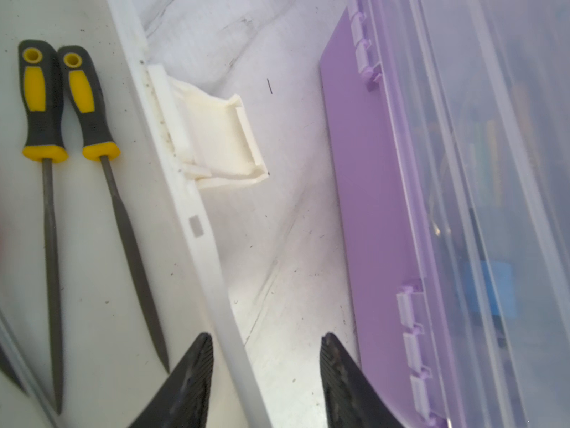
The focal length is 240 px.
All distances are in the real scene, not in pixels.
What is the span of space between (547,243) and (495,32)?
6.4 cm

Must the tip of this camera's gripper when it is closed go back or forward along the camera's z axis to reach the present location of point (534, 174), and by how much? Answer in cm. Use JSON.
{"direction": "back", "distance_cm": 1.9}

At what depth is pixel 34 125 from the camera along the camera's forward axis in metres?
0.112

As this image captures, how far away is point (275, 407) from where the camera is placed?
14.2 centimetres

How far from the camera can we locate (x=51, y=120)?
0.116 meters

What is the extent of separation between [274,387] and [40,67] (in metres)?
0.210

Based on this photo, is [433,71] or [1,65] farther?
[1,65]

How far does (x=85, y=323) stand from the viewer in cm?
11.9

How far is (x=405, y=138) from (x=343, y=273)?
97 millimetres

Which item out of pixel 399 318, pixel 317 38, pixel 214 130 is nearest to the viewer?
pixel 399 318

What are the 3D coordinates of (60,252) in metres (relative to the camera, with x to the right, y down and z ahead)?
(-0.120, 0.019, 0.121)

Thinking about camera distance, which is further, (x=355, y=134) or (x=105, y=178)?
(x=355, y=134)

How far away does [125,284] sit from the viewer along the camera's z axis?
12.8 cm

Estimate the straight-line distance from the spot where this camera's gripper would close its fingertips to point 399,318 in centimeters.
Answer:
6.7

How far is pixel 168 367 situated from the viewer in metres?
0.126

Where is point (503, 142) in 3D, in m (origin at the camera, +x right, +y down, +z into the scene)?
(0.070, -0.022, 0.081)

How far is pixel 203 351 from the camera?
8.2 centimetres

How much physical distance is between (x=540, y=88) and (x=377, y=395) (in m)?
0.095

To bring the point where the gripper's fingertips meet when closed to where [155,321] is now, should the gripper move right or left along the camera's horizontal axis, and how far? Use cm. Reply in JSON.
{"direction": "left", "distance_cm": 6.6}

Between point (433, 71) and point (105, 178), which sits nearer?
point (433, 71)

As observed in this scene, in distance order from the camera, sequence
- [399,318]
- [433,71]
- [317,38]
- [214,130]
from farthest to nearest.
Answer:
[317,38]
[214,130]
[399,318]
[433,71]

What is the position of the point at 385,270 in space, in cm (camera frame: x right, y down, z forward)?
(5.4, 2.8, 13.2)

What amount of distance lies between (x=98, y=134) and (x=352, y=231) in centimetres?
16.0

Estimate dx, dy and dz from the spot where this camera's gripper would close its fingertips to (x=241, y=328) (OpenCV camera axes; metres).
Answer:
(-0.021, 0.015, 0.048)

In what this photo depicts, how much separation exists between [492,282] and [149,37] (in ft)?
0.732

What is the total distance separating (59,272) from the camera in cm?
11.9

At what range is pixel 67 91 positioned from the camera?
0.123 metres
